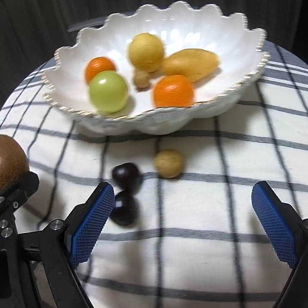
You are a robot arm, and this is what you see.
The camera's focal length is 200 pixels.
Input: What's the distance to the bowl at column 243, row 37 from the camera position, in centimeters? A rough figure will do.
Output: 24 cm.
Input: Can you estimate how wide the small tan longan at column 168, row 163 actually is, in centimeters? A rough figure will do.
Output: 3 cm.
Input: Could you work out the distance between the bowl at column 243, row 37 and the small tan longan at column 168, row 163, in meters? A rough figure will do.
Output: 0.20 m.
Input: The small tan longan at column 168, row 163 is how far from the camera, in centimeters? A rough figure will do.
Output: 17 cm.
